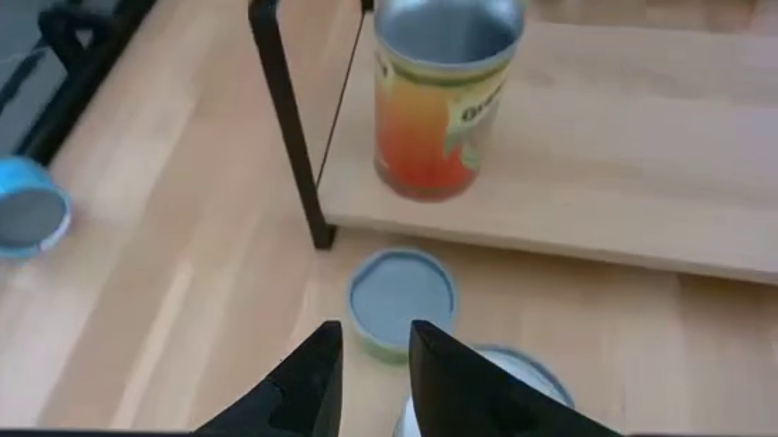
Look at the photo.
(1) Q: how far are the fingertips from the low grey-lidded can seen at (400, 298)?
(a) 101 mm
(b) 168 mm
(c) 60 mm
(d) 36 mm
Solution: b
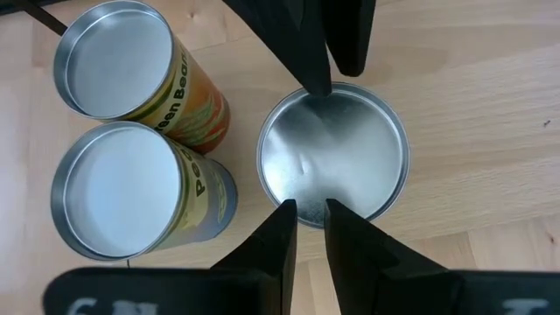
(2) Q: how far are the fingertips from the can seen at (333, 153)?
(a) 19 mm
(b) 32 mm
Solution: b
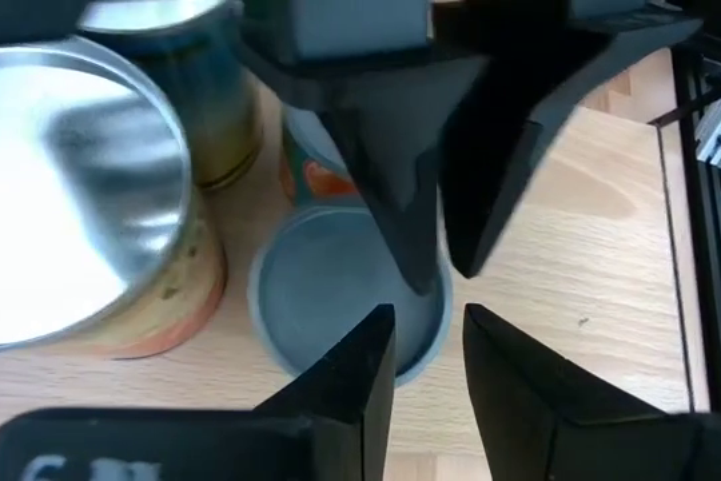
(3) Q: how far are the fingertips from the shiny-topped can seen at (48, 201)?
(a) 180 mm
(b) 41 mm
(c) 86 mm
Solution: c
